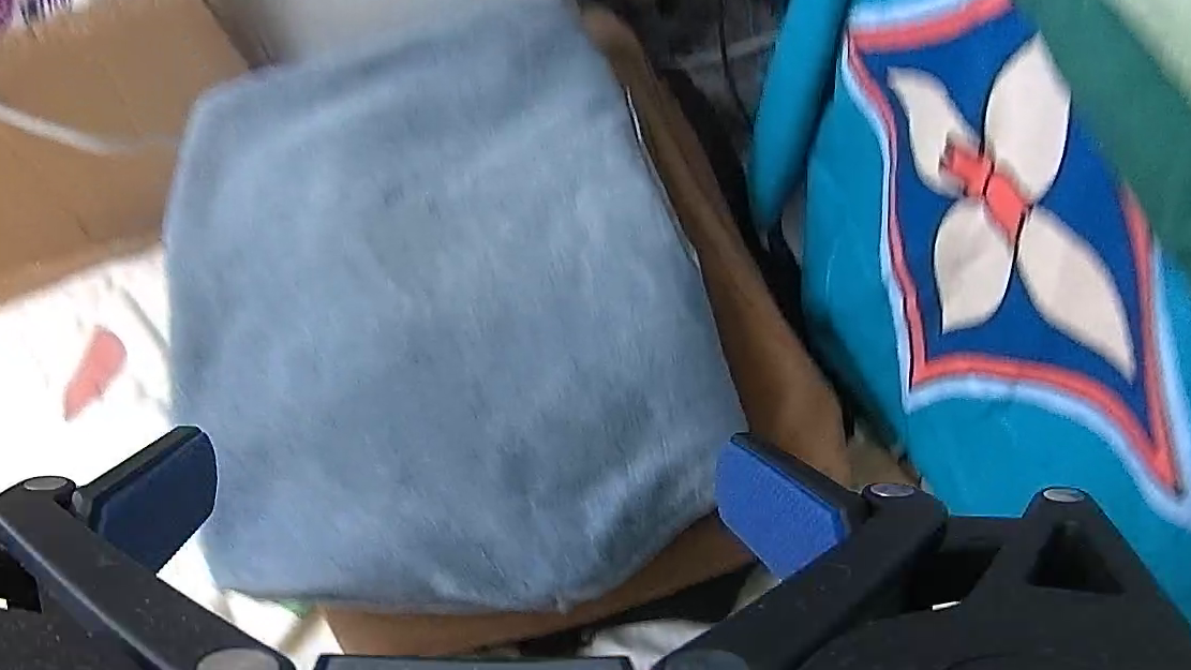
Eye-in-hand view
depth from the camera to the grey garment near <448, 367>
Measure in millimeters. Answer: 335 mm.
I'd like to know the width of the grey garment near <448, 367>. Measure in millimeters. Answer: 245 mm.
